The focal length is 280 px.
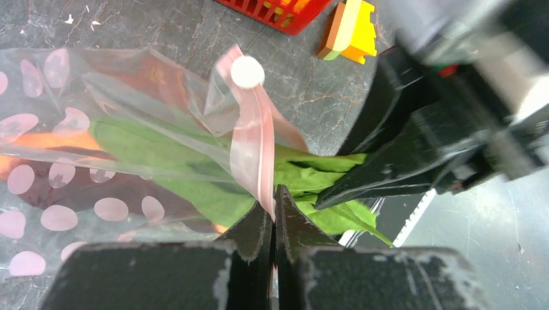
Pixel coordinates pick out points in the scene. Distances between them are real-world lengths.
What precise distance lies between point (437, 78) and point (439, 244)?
0.361 m

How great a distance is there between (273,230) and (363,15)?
1.137 feet

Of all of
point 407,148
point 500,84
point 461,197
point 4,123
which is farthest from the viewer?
point 461,197

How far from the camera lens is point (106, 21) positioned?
31.0 cm

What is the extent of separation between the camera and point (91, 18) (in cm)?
30.7

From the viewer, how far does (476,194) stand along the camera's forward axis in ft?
1.361

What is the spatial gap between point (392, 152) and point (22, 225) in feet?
1.186

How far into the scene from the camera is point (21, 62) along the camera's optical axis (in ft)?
0.962

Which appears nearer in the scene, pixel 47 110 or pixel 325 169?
pixel 325 169

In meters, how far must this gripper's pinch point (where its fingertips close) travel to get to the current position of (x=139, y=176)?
0.214

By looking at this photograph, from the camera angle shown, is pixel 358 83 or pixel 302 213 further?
pixel 358 83

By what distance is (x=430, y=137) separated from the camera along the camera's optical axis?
0.111m

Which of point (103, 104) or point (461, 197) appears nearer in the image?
point (103, 104)

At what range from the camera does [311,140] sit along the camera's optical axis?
360mm

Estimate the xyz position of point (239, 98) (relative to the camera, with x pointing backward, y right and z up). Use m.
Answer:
(-0.148, -0.021, 0.030)

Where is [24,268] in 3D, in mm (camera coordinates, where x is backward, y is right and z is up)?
(-282, -258, -115)

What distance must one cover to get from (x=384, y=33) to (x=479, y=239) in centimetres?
33.4

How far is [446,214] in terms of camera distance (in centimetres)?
40.1

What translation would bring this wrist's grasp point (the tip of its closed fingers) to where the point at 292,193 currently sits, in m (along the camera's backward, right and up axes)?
(-0.049, 0.012, -0.008)

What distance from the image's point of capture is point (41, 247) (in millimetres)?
290

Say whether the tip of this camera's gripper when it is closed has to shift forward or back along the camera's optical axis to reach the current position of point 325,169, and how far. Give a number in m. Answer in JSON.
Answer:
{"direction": "forward", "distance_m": 0.039}

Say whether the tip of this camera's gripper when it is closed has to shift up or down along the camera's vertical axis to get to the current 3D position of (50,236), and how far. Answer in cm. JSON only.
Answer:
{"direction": "down", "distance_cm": 6.6}

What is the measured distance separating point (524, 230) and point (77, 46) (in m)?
0.661

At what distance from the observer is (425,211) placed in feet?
1.287

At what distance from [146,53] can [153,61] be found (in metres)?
0.011

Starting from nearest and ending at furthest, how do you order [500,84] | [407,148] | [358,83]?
1. [500,84]
2. [407,148]
3. [358,83]

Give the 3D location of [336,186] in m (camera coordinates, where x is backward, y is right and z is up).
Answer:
(-0.184, 0.038, -0.020)
